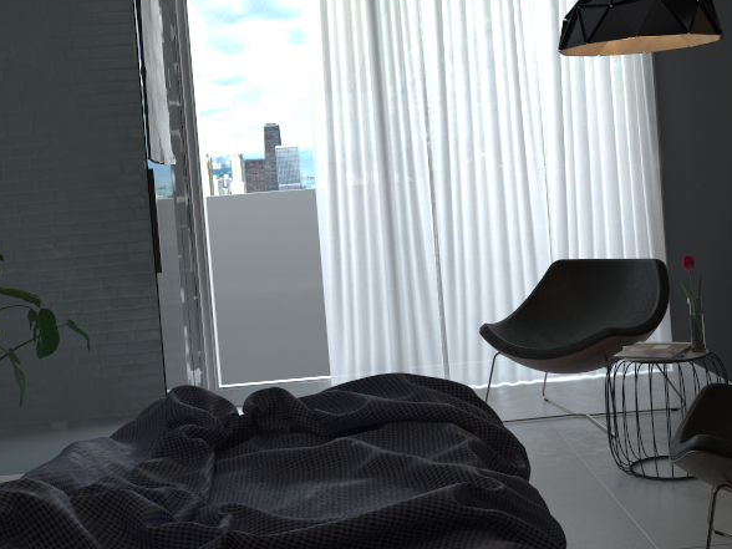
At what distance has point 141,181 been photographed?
4.63 m

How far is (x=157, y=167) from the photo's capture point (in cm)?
487

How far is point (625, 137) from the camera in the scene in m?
5.77

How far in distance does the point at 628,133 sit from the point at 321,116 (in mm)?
1642

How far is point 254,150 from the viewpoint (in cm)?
588

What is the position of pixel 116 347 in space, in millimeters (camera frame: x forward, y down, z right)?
(4688, 304, -1041)

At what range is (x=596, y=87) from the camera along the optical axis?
19.0 feet

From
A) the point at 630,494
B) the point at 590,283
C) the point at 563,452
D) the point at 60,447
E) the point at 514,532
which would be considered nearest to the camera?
the point at 514,532

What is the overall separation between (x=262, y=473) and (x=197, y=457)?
20 cm

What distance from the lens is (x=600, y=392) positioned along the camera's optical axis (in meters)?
5.50

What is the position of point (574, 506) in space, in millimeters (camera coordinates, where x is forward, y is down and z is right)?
(3740, 785, 709)

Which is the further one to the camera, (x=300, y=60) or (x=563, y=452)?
(x=300, y=60)

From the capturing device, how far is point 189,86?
5.79m

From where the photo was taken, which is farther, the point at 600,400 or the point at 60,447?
the point at 600,400

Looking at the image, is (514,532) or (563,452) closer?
(514,532)

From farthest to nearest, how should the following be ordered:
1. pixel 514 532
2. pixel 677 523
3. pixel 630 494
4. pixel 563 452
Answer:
pixel 563 452 > pixel 630 494 > pixel 677 523 > pixel 514 532

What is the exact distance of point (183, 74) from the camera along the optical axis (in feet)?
19.0

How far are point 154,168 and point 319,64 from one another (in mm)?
1331

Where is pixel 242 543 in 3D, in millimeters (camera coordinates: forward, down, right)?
(1856, 443, -203)

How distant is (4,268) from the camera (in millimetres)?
4653

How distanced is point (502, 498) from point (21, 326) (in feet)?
10.2

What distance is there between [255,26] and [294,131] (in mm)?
588

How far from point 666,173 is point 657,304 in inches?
44.7
